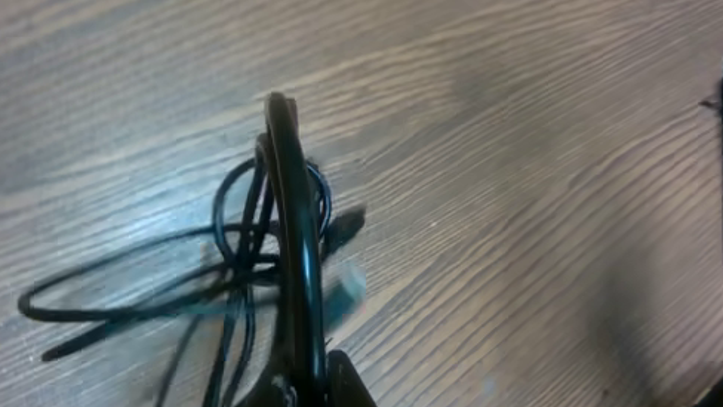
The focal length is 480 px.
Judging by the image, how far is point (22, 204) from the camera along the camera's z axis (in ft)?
0.880

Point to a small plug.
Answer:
(348, 221)

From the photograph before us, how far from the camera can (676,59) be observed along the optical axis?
1.663 ft

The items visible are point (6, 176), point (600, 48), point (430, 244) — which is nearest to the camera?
point (6, 176)

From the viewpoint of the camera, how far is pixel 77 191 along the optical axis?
0.922ft

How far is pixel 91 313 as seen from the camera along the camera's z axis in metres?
0.268

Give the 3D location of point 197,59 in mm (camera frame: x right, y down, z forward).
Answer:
(-115, -101, 329)

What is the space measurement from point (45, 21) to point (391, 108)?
0.814 ft

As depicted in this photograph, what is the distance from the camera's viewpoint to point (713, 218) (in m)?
0.467

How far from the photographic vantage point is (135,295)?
279 millimetres

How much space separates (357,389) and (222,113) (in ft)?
0.933

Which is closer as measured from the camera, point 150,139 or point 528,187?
point 150,139

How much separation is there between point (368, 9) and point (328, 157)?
0.445 feet

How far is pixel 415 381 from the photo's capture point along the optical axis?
1.076 ft

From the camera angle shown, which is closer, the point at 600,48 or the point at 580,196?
the point at 580,196

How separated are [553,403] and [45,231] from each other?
36.2 centimetres

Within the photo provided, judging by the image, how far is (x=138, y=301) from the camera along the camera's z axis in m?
0.279

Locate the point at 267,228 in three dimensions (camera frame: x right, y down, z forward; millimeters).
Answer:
(-63, 17, 317)
